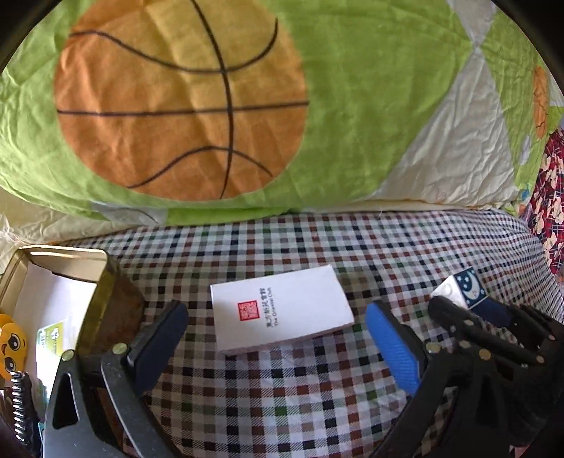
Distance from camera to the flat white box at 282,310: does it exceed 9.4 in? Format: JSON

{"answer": false}

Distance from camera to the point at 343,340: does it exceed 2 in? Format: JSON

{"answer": true}

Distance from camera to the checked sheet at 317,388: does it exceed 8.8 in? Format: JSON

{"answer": false}

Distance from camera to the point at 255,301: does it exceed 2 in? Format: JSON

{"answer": true}

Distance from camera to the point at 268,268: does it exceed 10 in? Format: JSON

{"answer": false}

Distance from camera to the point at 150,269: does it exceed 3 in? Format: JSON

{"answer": true}

